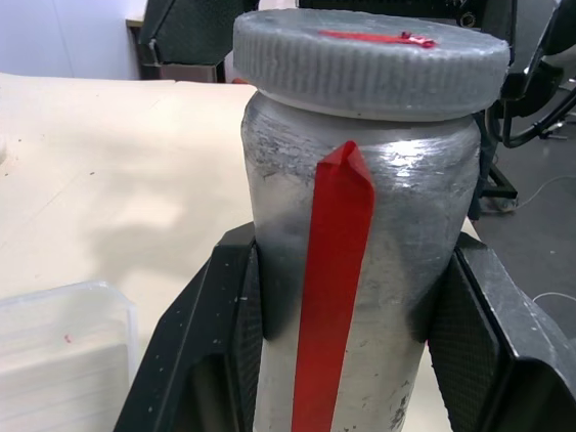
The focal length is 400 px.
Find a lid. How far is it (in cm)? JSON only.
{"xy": [369, 60], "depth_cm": 5.6}
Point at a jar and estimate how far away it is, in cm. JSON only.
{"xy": [353, 301], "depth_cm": 7.1}
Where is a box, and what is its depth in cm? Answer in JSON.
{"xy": [46, 356], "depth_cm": 24.8}
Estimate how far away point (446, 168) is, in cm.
6.5
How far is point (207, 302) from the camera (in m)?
0.066
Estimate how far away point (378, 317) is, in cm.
7.4
